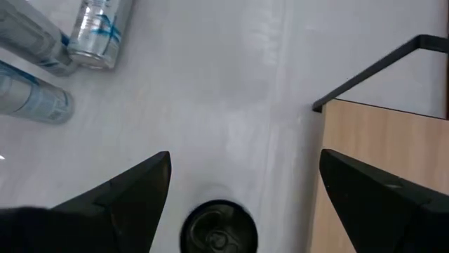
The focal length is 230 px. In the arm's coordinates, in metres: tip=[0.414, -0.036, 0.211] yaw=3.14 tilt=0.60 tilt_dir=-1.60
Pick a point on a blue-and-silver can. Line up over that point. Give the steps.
Blue-and-silver can: pixel (100, 24)
Going straight down, the gripper lands at: (228, 176)
Error right in the picture ≈ -0.167 m
Error up in the picture ≈ 0.190 m
Picture right, in the arm's axes = (cos(yaw), sin(yaw)) = (cos(3.14), sin(3.14)) = (-1.000, 0.002)
Picture up, in the arm's axes = (-sin(yaw), cos(yaw)) = (-0.002, -1.000)
Move = error right * picture right + error up * picture up = -0.167 * (-1.000, 0.002) + 0.190 * (-0.002, -1.000) = (0.167, -0.190) m
Goal = tip + move = (0.414, -0.036) + (0.167, -0.190) = (0.581, -0.226) m
Distance to move = sqrt(0.167^2 + (-0.190)^2) = 0.253 m
Lined up before the move (within 0.02 m)? 0.253 >= 0.02, so no
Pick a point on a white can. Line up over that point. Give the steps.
White can: pixel (33, 100)
Going straight down, the gripper lands at: (228, 176)
Error right in the picture ≈ -0.224 m
Error up in the picture ≈ 0.081 m
Picture right, in the arm's axes = (cos(yaw), sin(yaw)) = (cos(3.14), sin(3.14)) = (-1.000, 0.002)
Picture up, in the arm's axes = (-sin(yaw), cos(yaw)) = (-0.002, -1.000)
Move = error right * picture right + error up * picture up = -0.224 * (-1.000, 0.002) + 0.081 * (-0.002, -1.000) = (0.224, -0.081) m
Goal = tip + move = (0.414, -0.036) + (0.224, -0.081) = (0.638, -0.117) m
Distance to move = sqrt(0.224^2 + (-0.081)^2) = 0.238 m
Lined up before the move (within 0.02 m)? 0.238 >= 0.02, so no
